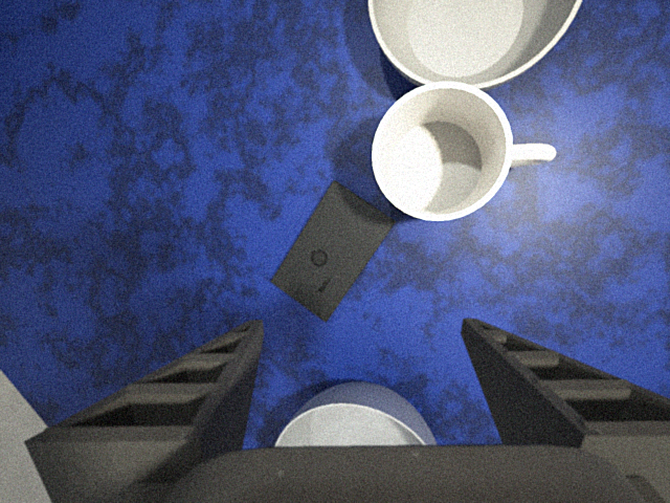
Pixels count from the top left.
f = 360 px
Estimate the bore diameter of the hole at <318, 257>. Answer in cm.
1.8 cm.
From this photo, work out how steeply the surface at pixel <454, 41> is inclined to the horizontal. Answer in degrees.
0°.
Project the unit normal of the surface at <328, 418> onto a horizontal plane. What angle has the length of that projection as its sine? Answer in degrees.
0°.
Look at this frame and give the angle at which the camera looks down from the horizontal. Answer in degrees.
74°.
